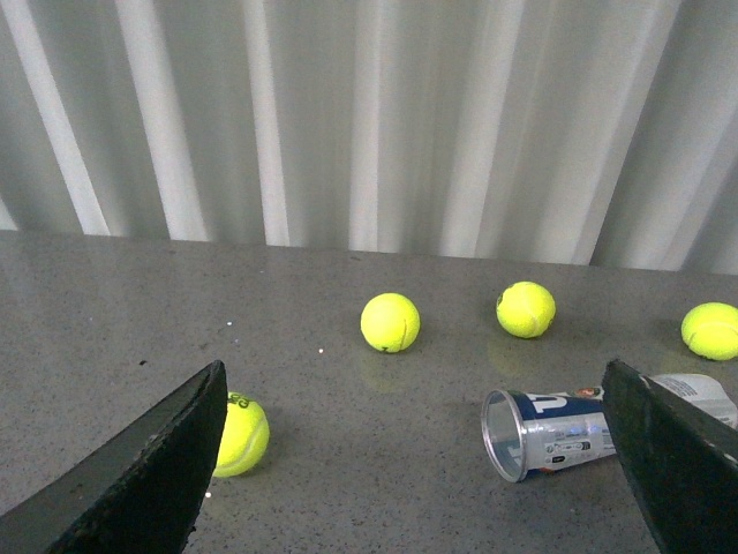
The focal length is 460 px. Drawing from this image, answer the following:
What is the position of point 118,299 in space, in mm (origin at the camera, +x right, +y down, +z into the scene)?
(-326, 21, 597)

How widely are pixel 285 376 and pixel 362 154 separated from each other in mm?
342

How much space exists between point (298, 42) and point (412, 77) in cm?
15.5

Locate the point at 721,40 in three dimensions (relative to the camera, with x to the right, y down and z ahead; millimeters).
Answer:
(439, -301, 568)

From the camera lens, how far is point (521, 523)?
364mm

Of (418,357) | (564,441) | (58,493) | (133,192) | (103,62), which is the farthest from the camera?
(133,192)

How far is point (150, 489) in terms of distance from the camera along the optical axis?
71mm

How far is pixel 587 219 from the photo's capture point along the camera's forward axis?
0.694 meters

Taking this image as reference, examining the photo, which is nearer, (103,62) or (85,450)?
(85,450)

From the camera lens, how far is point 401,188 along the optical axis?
68.9 cm

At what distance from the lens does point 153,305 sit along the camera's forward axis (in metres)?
0.589

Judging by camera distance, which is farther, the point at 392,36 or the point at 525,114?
the point at 525,114

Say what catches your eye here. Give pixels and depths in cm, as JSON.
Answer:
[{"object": "tennis can", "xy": [558, 426], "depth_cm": 36.7}]

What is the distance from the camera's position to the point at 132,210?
29.81 inches

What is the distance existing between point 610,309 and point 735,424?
0.811 ft

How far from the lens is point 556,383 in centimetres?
50.5

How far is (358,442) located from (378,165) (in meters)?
0.401

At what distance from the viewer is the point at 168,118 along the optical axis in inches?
25.14
